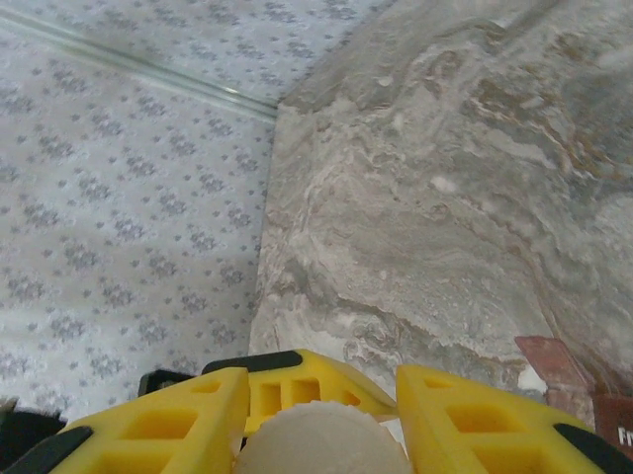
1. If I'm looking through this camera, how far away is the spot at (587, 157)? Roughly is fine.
25 centimetres
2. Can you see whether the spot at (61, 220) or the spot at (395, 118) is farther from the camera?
the spot at (61, 220)
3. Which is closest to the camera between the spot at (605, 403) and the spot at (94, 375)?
the spot at (605, 403)
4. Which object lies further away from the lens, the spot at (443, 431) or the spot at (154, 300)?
the spot at (154, 300)
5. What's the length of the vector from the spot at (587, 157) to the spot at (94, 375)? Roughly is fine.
72 centimetres
